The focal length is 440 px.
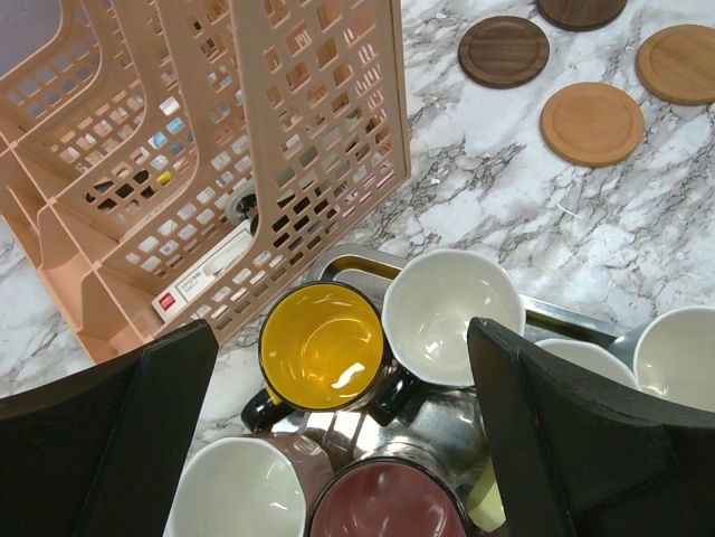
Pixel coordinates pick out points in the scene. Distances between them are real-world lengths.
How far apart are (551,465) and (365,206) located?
0.332 meters

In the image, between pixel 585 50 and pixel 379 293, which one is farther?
pixel 585 50

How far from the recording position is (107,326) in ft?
1.284

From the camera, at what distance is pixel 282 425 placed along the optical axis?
36.0 centimetres

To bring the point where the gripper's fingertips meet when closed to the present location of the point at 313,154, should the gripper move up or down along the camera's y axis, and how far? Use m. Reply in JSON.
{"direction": "up", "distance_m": 0.098}

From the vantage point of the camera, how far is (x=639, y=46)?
1.405 feet

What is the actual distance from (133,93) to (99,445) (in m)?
0.444

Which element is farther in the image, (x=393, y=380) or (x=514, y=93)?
(x=514, y=93)

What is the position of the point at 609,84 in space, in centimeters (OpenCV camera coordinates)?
(23.6, -18.1, 41.4)

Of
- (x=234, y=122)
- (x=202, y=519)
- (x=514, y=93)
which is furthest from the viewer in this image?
(x=514, y=93)

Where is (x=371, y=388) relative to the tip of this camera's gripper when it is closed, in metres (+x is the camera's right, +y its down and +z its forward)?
(0.013, 0.055, 0.131)

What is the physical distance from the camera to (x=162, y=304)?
37.0 centimetres

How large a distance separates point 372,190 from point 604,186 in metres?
0.208

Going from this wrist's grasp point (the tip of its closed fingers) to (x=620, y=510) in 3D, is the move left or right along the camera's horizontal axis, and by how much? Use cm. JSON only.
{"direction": "right", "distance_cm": 4.7}

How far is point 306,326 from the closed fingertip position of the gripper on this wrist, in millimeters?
205

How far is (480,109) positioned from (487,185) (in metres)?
0.085

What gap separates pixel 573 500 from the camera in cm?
7.8

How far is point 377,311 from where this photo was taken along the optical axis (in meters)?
0.290

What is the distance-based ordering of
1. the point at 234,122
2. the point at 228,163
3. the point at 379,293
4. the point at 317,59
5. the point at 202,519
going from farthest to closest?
the point at 379,293
the point at 228,163
the point at 234,122
the point at 202,519
the point at 317,59

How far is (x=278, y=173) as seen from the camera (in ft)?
0.918

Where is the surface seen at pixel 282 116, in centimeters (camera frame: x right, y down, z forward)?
(-4.6, -9.0, 25.1)

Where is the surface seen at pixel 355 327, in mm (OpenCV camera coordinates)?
(-5, 43, 360)

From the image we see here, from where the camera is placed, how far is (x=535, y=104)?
424mm

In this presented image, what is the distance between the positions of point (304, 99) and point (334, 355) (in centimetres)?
20.3

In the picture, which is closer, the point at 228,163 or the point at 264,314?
the point at 228,163

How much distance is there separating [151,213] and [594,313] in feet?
1.389

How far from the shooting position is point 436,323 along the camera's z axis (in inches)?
11.28
